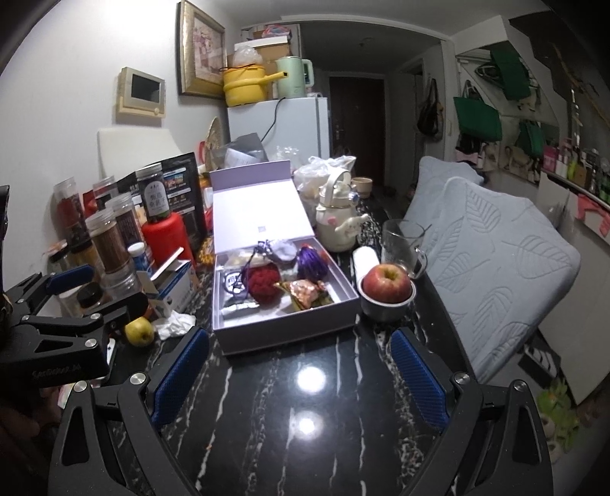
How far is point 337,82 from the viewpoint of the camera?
2.964 metres

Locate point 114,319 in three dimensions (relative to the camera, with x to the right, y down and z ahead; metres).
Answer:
(-0.113, 0.036, 0.108)

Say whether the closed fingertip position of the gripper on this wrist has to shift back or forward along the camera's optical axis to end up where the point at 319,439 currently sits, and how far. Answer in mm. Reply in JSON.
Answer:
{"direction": "forward", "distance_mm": 87}

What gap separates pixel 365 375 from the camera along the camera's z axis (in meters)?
0.289

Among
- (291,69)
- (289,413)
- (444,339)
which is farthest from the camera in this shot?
(291,69)

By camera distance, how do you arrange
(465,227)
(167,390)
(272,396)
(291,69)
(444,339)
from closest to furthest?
(167,390) → (272,396) → (444,339) → (465,227) → (291,69)

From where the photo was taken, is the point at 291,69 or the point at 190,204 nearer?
the point at 190,204

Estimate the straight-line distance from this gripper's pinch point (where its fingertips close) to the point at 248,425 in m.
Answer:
0.208

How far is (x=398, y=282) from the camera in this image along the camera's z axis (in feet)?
1.097

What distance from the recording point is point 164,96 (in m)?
0.571

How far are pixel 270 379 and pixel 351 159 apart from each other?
0.575 metres

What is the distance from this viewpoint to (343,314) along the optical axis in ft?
1.157

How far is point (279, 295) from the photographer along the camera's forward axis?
441mm

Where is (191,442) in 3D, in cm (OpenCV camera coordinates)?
(-13.6, 22.7, 20.4)

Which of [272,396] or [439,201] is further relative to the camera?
[439,201]

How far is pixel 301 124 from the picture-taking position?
1025mm

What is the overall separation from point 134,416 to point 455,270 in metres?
0.619

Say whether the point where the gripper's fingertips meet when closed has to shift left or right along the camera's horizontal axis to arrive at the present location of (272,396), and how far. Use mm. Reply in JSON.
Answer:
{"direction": "left", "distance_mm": 37}

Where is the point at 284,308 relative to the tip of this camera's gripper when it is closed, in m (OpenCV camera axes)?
(-0.028, 0.049, 0.282)

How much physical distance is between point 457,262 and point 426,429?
0.419 meters

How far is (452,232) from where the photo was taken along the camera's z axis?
0.517 m

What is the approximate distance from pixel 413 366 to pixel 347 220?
1.457 feet

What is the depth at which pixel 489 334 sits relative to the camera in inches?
13.36

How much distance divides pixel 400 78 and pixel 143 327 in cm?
391.0

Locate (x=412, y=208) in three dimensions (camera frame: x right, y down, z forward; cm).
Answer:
(52.0, -23.8, 97.9)

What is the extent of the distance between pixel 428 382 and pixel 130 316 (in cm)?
17.5
